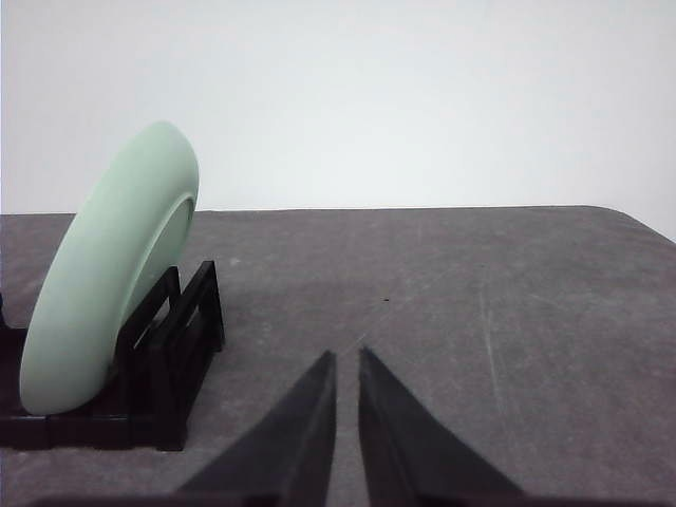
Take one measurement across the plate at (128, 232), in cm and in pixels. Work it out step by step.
Physical size ≈ 17.7 cm
Opposite edges: (26, 409), (184, 138)
Size in the image = √((184 - 26)² + (409 - 138)²) = 314 px
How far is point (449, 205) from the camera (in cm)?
75.2
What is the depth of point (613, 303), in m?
0.471
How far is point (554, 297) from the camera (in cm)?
48.3
